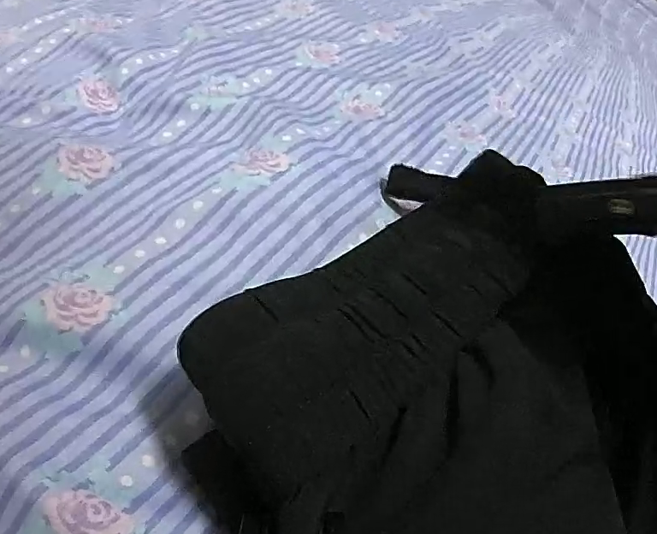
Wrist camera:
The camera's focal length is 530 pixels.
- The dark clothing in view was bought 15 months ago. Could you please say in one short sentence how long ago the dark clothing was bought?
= The dark clothing was bought 15 months ago.
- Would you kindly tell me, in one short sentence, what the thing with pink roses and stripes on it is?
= It is a bed sheet or similar bed covering.
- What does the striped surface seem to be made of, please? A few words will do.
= Woven fabric, perhaps cotton
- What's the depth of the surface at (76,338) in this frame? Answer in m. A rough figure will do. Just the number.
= 0.14
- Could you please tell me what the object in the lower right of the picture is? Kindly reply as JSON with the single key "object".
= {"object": "black garment"}
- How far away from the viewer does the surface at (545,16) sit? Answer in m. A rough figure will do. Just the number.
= 0.67
